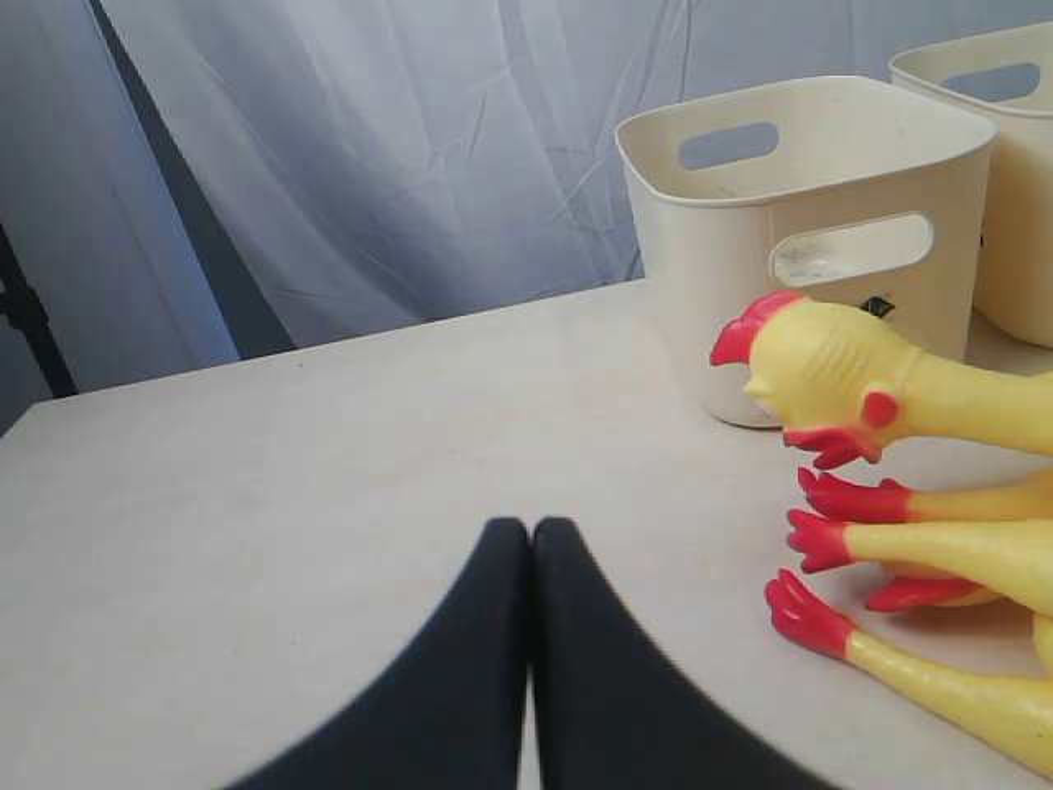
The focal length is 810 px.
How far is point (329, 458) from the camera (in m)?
0.540
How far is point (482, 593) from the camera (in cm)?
9.2
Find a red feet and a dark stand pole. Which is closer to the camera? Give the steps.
Red feet: pixel (802, 618), depth ≈ 32.2 cm
Dark stand pole: pixel (41, 344), depth ≈ 78.7 cm
Compare the depths: 32.2 < 78.7
Answer: red feet
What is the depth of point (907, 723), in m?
0.301
